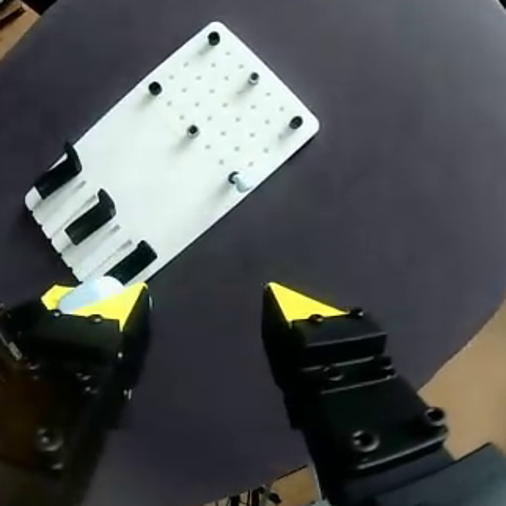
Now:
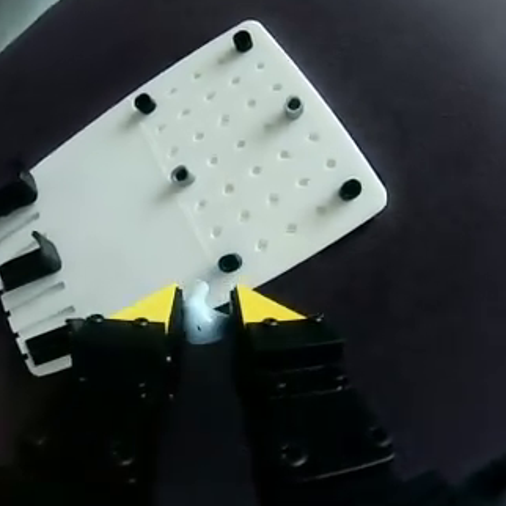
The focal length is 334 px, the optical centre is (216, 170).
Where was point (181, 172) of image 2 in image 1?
[193, 128]
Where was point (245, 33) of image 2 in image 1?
[215, 33]
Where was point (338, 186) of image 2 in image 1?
[288, 121]
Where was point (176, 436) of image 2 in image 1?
[223, 310]
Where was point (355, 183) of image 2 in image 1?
[298, 118]
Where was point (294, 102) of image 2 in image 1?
[254, 75]
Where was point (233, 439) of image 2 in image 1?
[260, 299]
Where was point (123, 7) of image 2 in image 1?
[111, 15]
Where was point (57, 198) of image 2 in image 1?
[99, 165]
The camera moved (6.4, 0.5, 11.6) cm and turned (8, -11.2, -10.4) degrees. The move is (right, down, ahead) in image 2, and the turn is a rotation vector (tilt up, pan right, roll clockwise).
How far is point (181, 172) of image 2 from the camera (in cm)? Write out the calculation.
Match in image 1: (193, 128)
Lens distortion: small
Without the rotation = (193, 128) rotated by (-8, 11.2, 10.4) degrees = (262, 177)
Shift in x = 262 − 181 = 81 px
Pixels from centre = 262 − 216 = 46 px
Depth = (focal length × move right − pixels from centre × move ahead) / shift = (334 × 6.4 − 46 × 11.6) / 81 = (2137.6 − 533.6) / 81 = 1604 / 81 = 19.8 cm
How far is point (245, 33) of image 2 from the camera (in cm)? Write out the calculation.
Match in image 1: (215, 33)
Lens distortion: too large to triangulate
Depth by eye ≈ 21.2 cm
